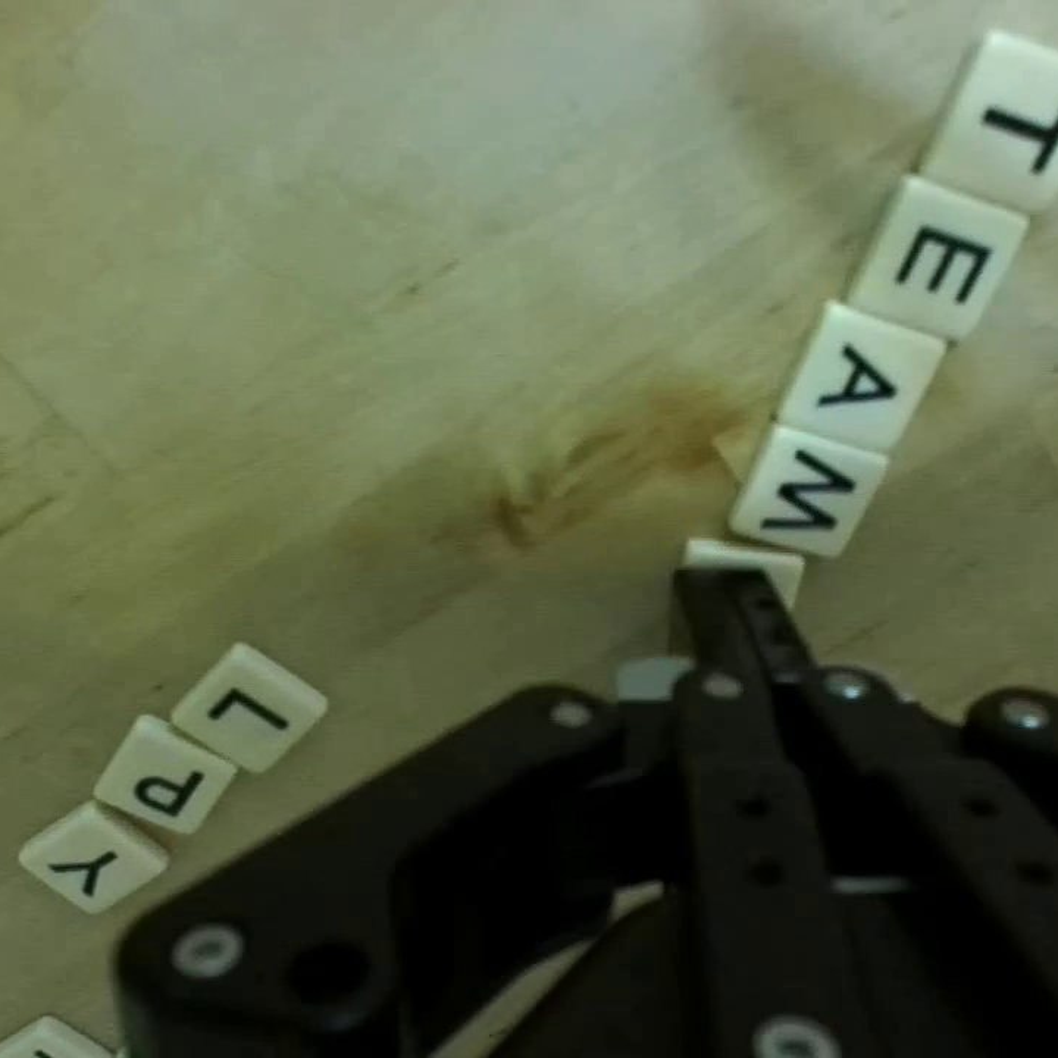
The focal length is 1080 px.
What width must the gripper clear to close on the tile @ [249, 710], in cm? Format: JSON -> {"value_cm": 1.9}
